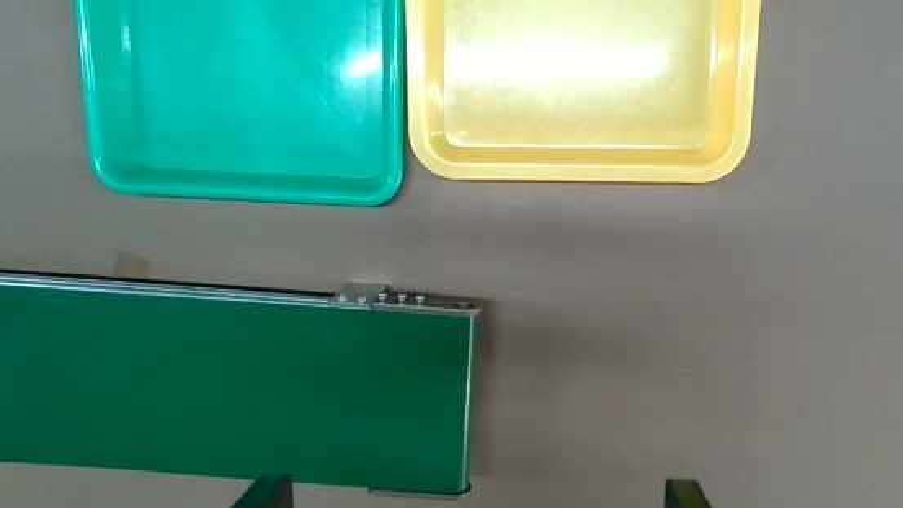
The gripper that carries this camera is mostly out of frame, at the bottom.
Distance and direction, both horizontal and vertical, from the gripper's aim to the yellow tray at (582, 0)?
Centering the claw on the yellow tray at (582, 0) means moving it 5.8 cm right and 22.7 cm up.
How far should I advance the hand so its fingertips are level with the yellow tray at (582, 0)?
Looking down the gripper's axis, the fingertips are behind the yellow tray at (582, 0) by 35.9 cm.
